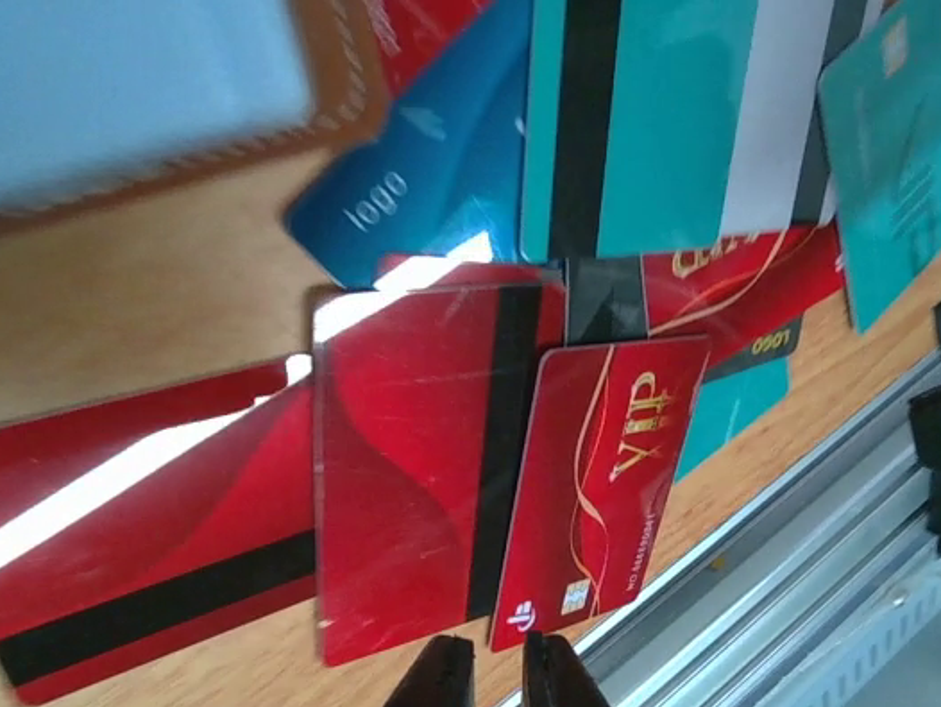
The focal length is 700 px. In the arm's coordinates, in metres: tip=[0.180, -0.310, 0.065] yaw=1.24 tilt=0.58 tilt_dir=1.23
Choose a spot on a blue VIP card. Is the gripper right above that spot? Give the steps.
Blue VIP card: at (433, 187)
Spot straight below the gripper: (342, 486)
Error right in the image ≈ 0.022 m
Error up in the image ≈ 0.056 m
Image right, in the arm's axes = (cos(yaw), sin(yaw)) = (cos(1.24), sin(1.24)) = (0.325, 0.946)
Image up, in the arm's axes = (-sin(yaw), cos(yaw)) = (-0.946, 0.325)
Move = error right * image right + error up * image up = 0.022 * (0.325, 0.946) + 0.056 * (-0.946, 0.325) = (-0.046, 0.039) m
Target = tip + move = (0.180, -0.310) + (-0.046, 0.039) = (0.134, -0.271) m
Distance to move = sqrt((-0.046)^2 + 0.039^2) = 0.060 m
Lined up (within 0.02 m)? 0.060 >= 0.02, so no
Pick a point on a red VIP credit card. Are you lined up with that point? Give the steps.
Red VIP credit card: at (115, 532)
Spot straight below the gripper: (342, 486)
Error right in the image ≈ -0.040 m
Error up in the image ≈ 0.003 m
Image right, in the arm's axes = (cos(yaw), sin(yaw)) = (cos(1.24), sin(1.24)) = (0.325, 0.946)
Image up, in the arm's axes = (-sin(yaw), cos(yaw)) = (-0.946, 0.325)
Move = error right * image right + error up * image up = -0.040 * (0.325, 0.946) + 0.003 * (-0.946, 0.325) = (-0.016, -0.037) m
Target = tip + move = (0.180, -0.310) + (-0.016, -0.037) = (0.164, -0.347) m
Distance to move = sqrt((-0.016)^2 + (-0.037)^2) = 0.040 m
Lined up (within 0.02 m)? 0.040 >= 0.02, so no
